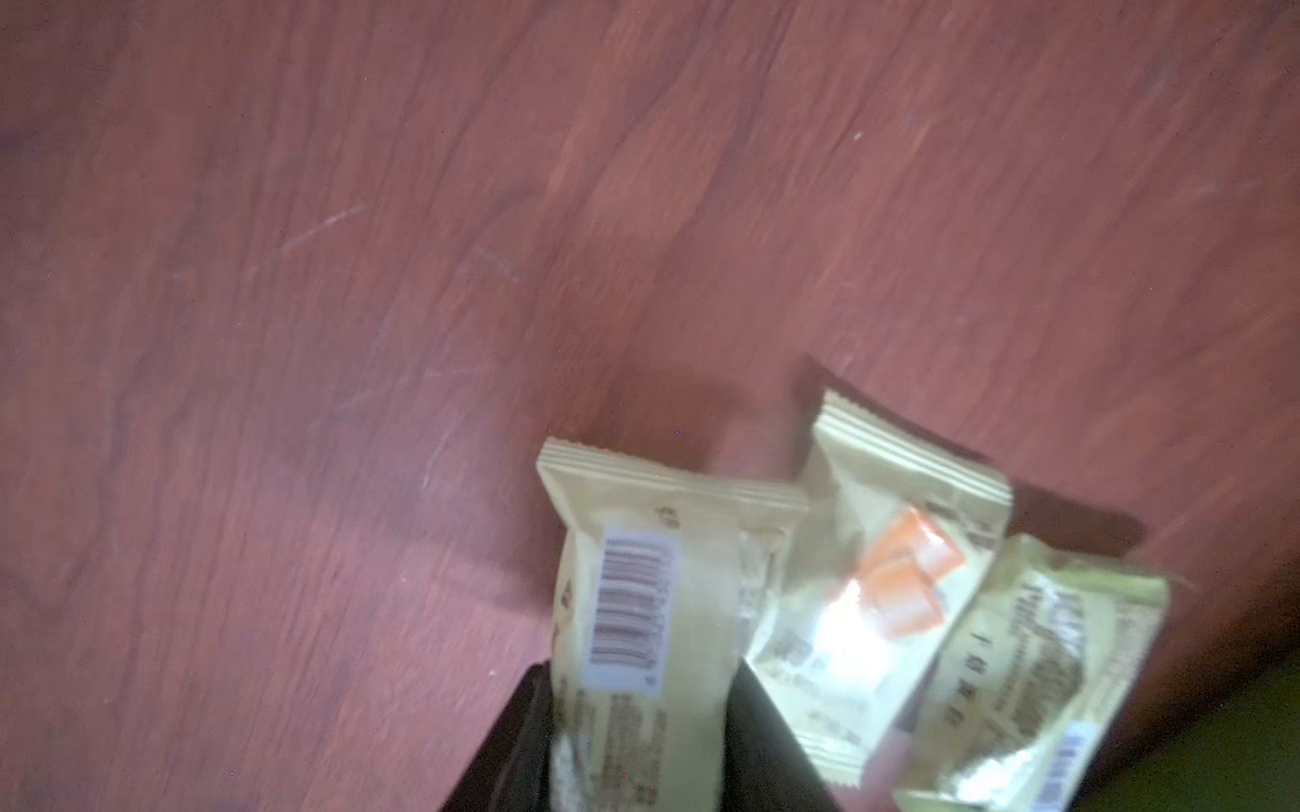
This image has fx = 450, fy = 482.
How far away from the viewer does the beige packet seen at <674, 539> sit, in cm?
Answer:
It's about 7.3cm away.
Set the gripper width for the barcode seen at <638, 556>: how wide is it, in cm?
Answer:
My estimate is 1.2cm.
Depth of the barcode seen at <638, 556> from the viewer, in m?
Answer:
The depth is 0.072m.
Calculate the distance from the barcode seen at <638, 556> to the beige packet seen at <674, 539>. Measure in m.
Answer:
They're about 0.006m apart.
